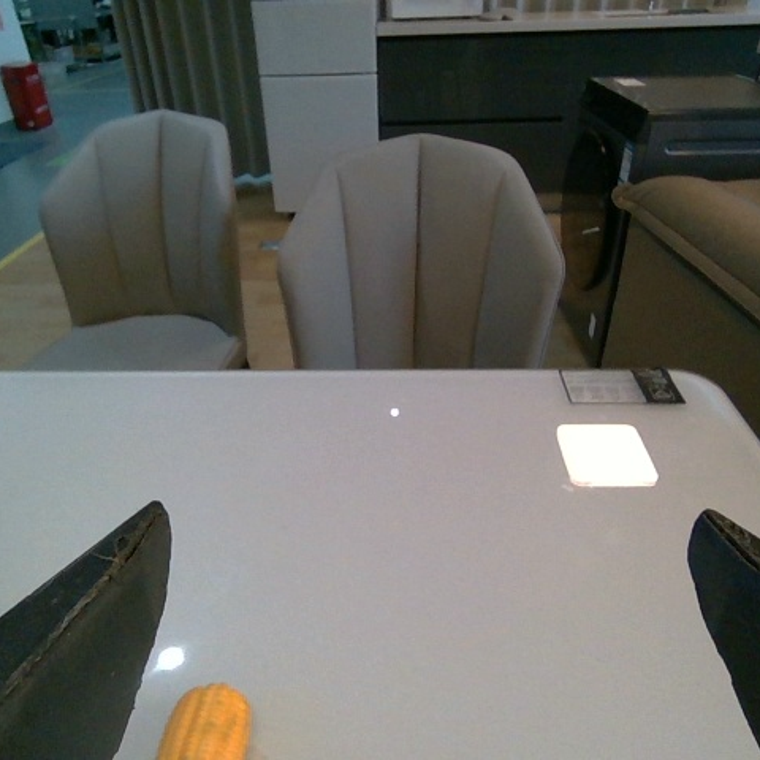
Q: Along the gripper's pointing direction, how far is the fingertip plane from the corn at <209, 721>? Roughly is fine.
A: 0.15 meters
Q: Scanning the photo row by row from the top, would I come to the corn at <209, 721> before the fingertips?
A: no
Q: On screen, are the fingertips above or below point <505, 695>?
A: above
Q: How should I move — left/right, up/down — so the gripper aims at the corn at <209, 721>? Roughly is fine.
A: left: 0.11 meters; down: 0.30 meters
